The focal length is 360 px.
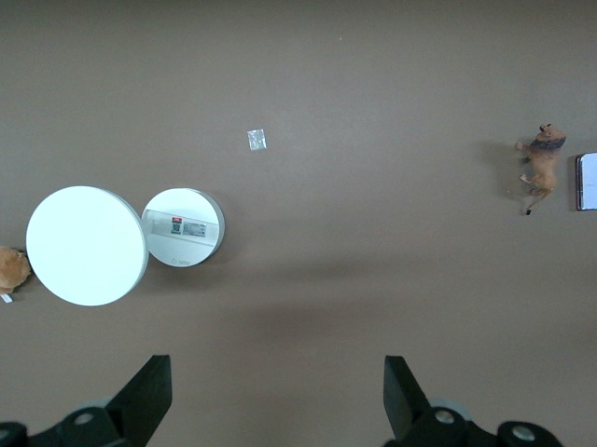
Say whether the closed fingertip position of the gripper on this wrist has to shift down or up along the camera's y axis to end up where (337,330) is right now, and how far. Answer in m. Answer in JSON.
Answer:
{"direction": "down", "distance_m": 0.102}

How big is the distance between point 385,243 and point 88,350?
51.4cm

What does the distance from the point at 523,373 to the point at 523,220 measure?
252 millimetres

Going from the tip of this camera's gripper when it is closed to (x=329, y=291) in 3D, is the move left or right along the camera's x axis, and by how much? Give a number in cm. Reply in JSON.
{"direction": "right", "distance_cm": 5.5}

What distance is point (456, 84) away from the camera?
53.8 centimetres

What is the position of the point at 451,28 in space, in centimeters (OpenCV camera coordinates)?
(22.1, -29.5, 53.0)

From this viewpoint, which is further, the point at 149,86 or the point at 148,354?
the point at 148,354

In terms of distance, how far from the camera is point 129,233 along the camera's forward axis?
0.34 meters

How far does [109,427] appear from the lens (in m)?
0.10

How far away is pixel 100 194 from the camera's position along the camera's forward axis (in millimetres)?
337

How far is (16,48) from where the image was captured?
0.54m

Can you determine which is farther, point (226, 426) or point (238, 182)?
point (226, 426)

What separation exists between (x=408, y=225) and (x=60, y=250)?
454 millimetres

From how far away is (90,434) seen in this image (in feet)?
0.32

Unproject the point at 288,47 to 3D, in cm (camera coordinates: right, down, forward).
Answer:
(-1.9, -26.9, 53.5)

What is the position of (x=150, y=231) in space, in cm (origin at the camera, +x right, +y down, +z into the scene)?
(-22.2, 0.6, 53.2)

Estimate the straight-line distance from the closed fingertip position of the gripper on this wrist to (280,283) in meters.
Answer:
0.41

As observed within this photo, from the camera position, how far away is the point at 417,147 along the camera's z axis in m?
0.55

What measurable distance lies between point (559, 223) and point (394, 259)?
263mm

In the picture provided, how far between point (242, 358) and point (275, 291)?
0.13 m

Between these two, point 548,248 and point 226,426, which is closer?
point 548,248

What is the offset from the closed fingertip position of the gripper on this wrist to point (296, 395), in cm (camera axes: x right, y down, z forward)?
(0.2, 21.4, 42.7)

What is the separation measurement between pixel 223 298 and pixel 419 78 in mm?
453

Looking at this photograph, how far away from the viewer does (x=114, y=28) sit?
0.54 meters

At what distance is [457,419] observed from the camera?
0.335 ft
